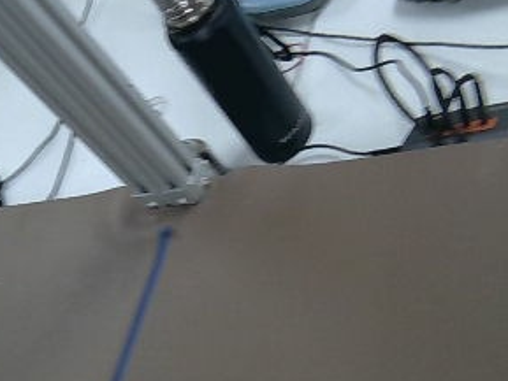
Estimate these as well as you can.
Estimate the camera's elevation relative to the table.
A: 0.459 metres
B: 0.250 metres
A
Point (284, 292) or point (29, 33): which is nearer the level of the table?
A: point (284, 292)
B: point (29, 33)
A
